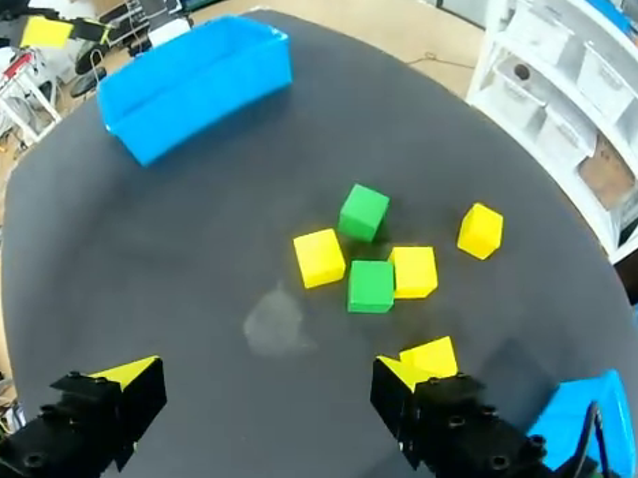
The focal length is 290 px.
The estimated depth of the spot at pixel (234, 172) from the camera is 27.1cm.
The distance between the lens and the spot at pixel (73, 378) is 5.6cm.
The depth offset of the spot at pixel (227, 176) relative to the spot at pixel (506, 358) is 8.5cm.
Checking the spot at pixel (443, 380) against the spot at pixel (160, 156), the one with less depth is the spot at pixel (443, 380).
